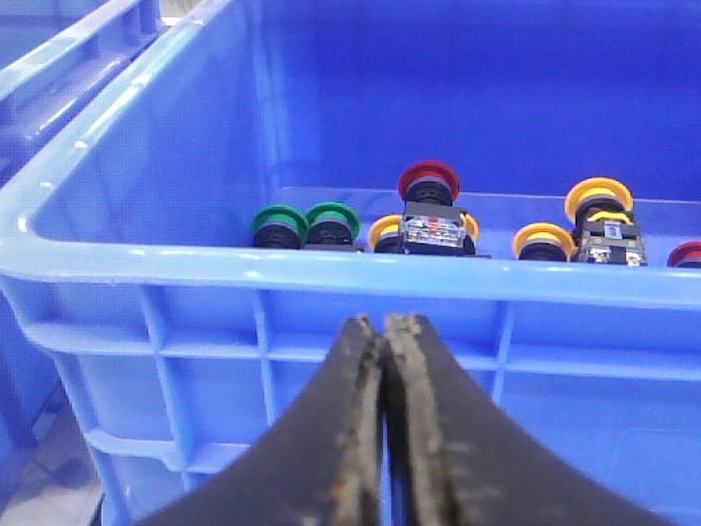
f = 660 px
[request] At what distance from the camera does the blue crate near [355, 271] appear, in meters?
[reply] 0.17 m.
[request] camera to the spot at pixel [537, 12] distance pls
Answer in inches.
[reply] 16 in.
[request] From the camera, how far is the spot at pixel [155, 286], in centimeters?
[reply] 17 cm.
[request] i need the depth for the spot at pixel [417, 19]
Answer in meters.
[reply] 0.42 m.
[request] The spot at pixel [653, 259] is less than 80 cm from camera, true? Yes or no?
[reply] Yes.
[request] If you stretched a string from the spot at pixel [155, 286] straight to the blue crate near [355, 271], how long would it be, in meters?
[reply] 0.05 m.
